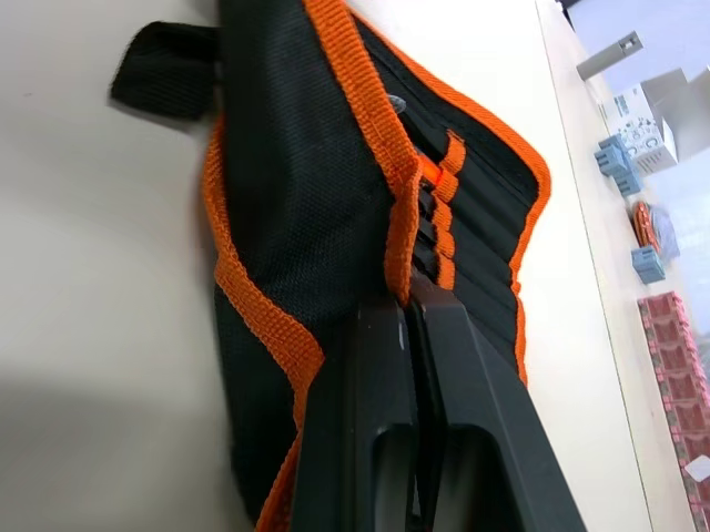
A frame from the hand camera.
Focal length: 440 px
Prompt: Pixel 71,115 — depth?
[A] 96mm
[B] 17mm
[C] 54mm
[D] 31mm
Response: A

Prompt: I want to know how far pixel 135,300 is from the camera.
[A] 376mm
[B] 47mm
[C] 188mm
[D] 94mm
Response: D

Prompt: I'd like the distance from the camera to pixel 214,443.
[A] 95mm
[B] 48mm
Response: A

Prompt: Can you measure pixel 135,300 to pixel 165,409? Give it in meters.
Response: 0.024m

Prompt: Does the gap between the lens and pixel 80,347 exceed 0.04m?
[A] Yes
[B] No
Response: A

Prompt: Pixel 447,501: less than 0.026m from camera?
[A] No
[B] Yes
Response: A

